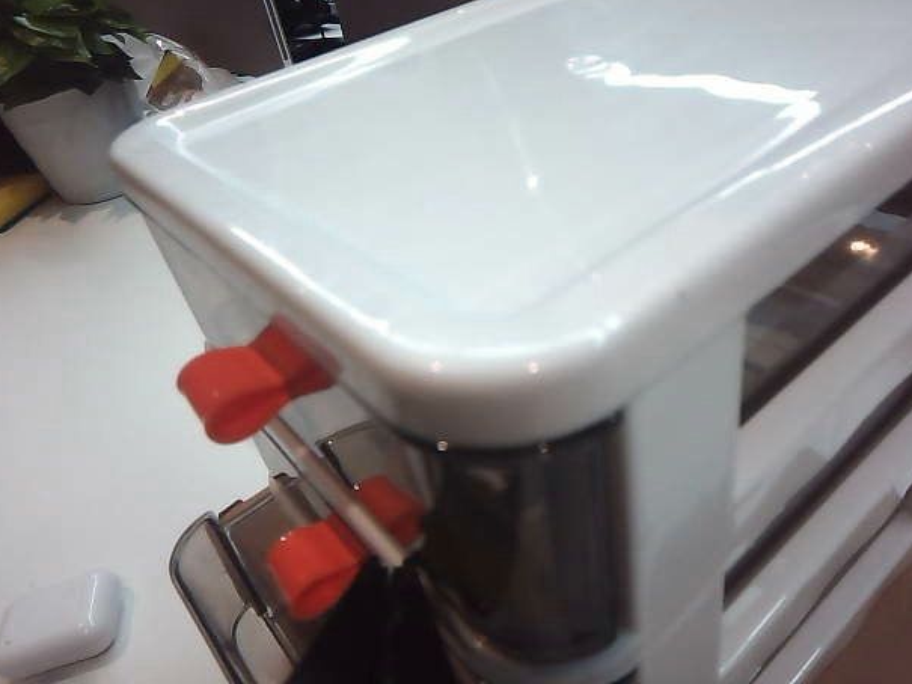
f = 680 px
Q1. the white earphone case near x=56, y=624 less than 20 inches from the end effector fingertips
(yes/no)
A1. yes

